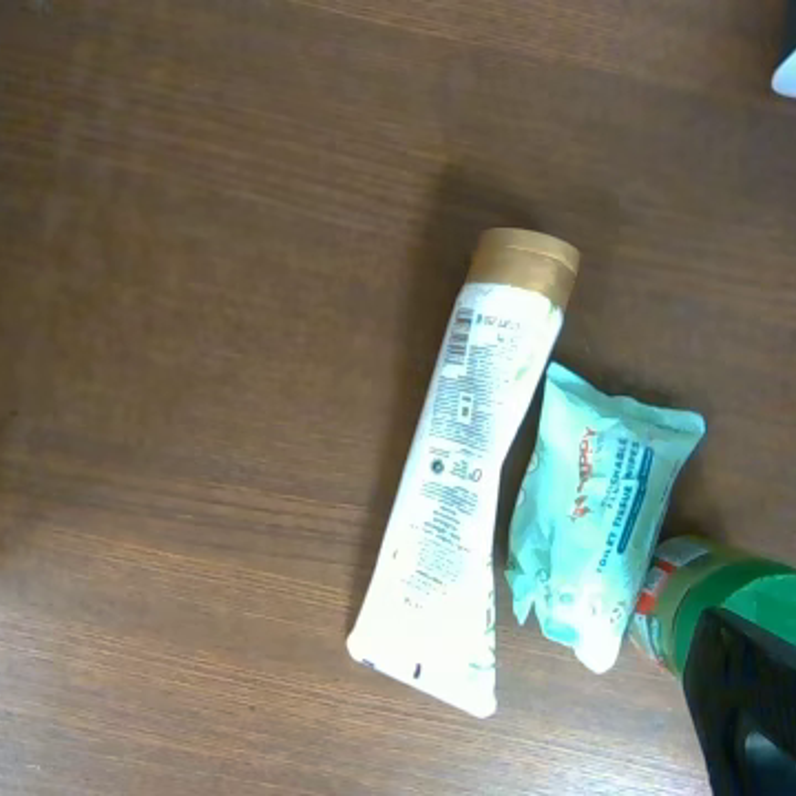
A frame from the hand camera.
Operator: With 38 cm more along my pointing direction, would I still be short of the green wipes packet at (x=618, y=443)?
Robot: No.
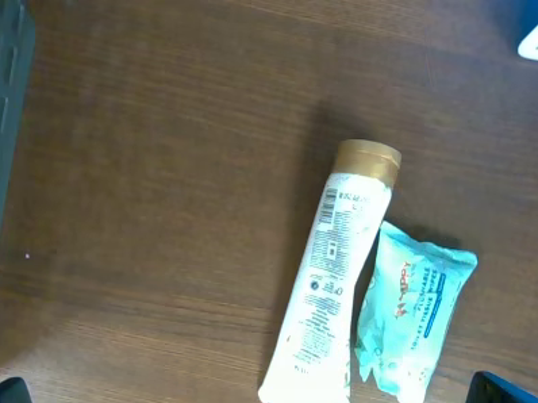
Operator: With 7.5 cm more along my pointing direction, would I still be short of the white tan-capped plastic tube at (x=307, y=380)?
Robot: Yes.
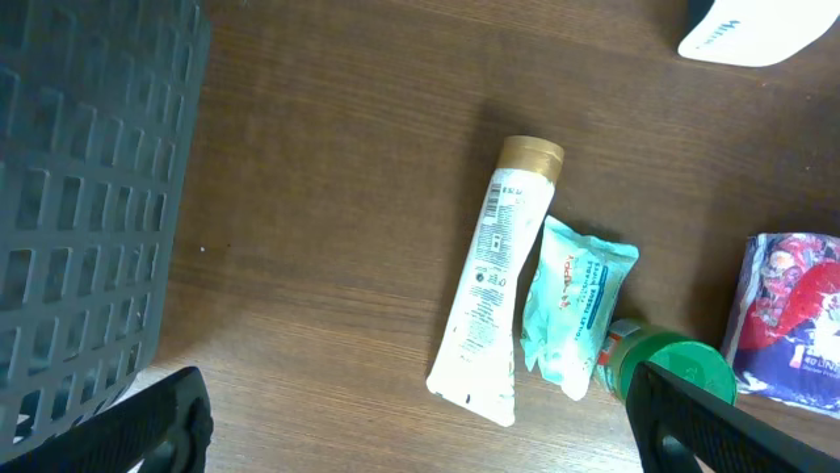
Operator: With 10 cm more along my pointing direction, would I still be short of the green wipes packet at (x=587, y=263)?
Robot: Yes.
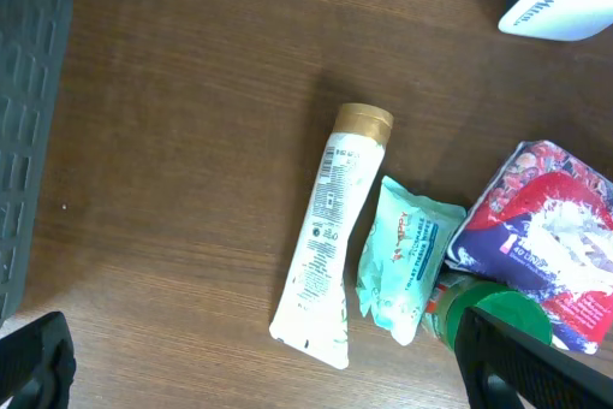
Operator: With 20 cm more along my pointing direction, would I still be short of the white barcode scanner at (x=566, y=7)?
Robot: Yes.
